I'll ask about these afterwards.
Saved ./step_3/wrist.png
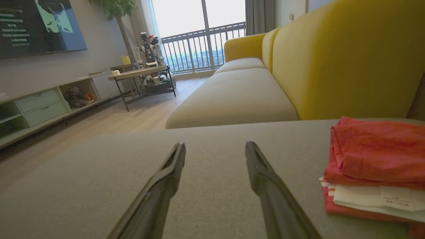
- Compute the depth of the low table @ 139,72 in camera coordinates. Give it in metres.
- 2.09 m
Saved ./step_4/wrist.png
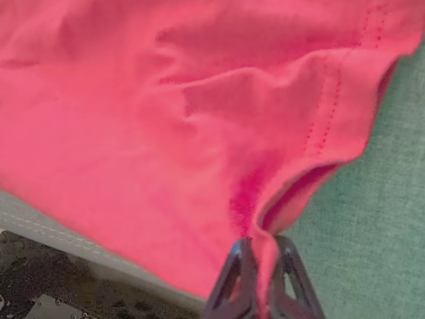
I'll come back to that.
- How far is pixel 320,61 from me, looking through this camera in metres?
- 0.14 m
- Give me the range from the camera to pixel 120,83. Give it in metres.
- 0.19 m
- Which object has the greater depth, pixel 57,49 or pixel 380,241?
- Pixel 57,49
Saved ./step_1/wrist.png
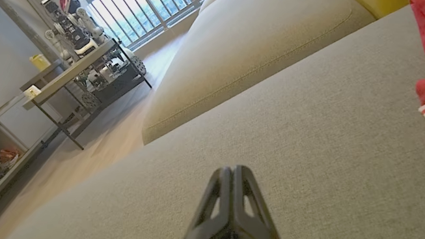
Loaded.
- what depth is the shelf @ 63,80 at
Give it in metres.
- 2.20 m
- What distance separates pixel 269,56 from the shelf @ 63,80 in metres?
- 1.90 m
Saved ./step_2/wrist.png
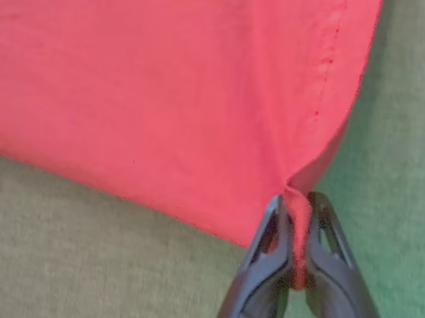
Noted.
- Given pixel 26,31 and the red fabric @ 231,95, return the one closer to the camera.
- The red fabric @ 231,95
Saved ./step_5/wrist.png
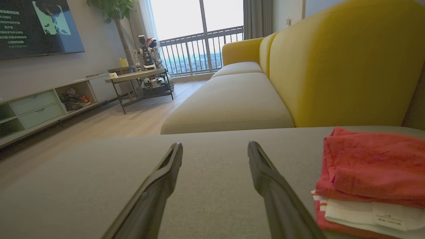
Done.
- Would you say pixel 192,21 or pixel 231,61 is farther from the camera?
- Pixel 192,21
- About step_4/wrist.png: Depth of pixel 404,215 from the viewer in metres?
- 0.13 m
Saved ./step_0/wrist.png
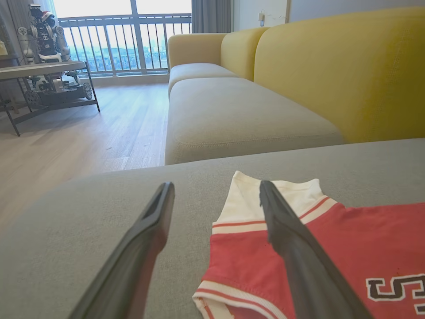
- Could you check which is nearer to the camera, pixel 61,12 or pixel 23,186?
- Pixel 23,186
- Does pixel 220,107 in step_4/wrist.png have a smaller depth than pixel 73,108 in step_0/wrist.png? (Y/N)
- Y
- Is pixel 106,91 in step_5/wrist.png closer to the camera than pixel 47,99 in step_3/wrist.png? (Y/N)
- N
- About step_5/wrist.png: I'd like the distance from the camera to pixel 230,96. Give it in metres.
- 0.87 m
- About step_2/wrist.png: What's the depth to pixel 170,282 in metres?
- 0.15 m
